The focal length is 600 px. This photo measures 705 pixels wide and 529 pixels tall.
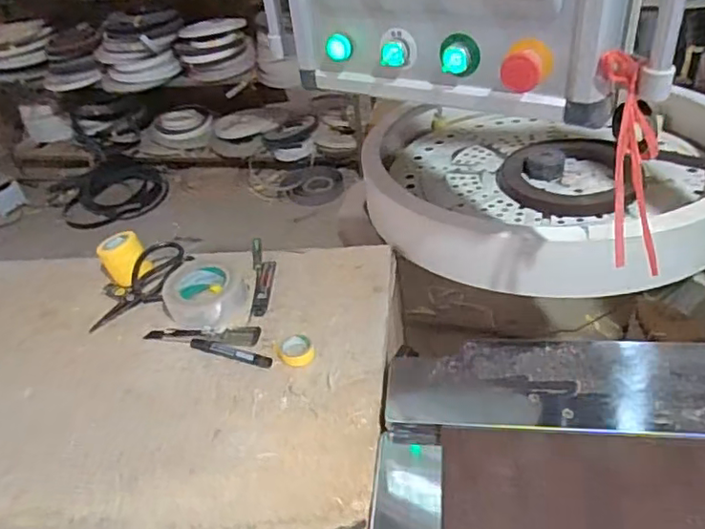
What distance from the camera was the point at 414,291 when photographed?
7.127ft

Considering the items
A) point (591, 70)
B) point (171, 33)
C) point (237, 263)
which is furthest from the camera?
point (171, 33)

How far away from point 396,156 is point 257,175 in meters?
1.812

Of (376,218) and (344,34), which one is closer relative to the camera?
(344,34)

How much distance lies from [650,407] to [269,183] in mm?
2412

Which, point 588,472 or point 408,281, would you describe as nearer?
point 588,472

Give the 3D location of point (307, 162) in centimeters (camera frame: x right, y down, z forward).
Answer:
(-21.9, -49.2, 288.8)

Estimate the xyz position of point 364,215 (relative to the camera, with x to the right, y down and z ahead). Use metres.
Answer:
(0.023, -0.094, 1.143)

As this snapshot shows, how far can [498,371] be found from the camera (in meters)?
0.721

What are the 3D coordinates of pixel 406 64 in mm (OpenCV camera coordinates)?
(59, -219, 653)

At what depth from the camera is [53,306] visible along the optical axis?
38.20 inches

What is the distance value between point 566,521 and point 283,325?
1.488 ft

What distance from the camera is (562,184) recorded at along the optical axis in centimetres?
104.9

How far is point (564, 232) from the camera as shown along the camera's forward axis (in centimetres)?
81.0

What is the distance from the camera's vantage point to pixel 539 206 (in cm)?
100.7

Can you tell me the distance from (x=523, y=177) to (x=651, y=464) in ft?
1.912

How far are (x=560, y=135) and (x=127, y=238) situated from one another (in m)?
0.853

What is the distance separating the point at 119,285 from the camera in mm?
968

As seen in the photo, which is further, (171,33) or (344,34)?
(171,33)

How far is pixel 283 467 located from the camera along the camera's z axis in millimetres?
680

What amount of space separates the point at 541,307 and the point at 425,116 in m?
0.997

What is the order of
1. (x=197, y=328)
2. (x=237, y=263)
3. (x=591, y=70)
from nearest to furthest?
(x=591, y=70) → (x=197, y=328) → (x=237, y=263)

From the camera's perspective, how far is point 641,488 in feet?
1.945
